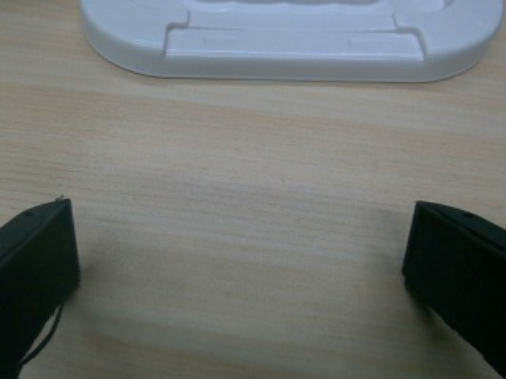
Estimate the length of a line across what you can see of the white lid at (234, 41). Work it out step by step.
True size ≈ 14.7 cm
Edge pixels: (90, 41), (487, 41)
Size in pixels = 487 - 90 = 397 px
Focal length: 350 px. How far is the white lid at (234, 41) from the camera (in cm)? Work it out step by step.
Distance from the camera = focal length · true size / size in pixels = 350 · 14.7 / 397 = 13.0 cm
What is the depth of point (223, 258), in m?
0.099
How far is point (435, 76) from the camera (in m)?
0.128
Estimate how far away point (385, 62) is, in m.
0.123
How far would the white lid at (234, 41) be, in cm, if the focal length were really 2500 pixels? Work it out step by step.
Distance from the camera = focal length · true size / size in pixels = 2500 · 14.7 / 397 = 92.6 cm
